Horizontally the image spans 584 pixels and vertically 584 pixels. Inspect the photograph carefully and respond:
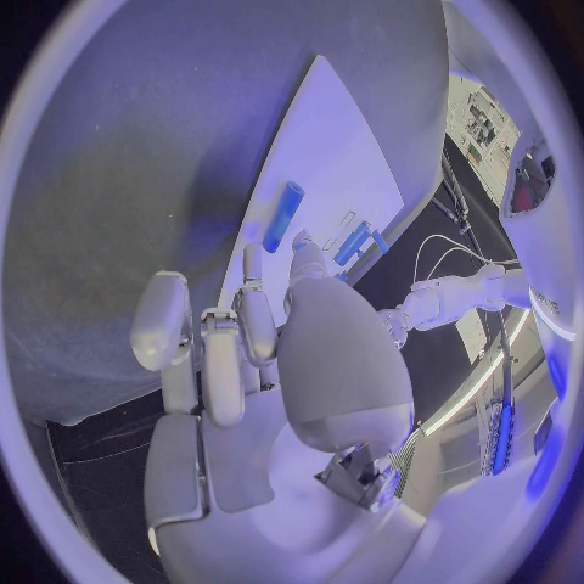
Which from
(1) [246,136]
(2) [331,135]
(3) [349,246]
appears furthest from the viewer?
(3) [349,246]

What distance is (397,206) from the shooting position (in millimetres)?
291

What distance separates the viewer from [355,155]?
0.398 feet

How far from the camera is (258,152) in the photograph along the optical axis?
85 mm

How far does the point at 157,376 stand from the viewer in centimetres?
23.5

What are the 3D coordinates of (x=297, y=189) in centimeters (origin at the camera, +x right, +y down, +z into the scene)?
(0.8, -5.7, 10.6)

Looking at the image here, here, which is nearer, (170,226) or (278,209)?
(170,226)

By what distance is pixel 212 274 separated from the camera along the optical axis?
5.56 inches

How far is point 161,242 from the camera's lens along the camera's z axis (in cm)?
8.6

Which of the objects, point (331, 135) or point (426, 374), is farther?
point (426, 374)

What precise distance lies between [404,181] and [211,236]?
1.051 ft

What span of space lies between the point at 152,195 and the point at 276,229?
0.09 meters

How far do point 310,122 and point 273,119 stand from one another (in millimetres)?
25

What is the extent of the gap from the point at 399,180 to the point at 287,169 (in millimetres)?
232

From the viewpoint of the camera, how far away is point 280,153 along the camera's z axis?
0.09 meters

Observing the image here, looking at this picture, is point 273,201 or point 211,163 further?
point 273,201

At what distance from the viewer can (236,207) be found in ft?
0.35

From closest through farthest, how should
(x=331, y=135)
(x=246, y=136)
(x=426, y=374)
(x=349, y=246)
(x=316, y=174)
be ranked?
(x=246, y=136)
(x=331, y=135)
(x=316, y=174)
(x=349, y=246)
(x=426, y=374)

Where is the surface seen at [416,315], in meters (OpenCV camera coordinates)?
(0.341, 0.052, 0.346)

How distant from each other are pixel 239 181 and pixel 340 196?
11.1cm

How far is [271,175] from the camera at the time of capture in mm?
98

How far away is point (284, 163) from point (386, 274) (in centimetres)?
88.0

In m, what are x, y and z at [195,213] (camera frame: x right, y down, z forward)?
(-0.057, -0.039, 0.089)
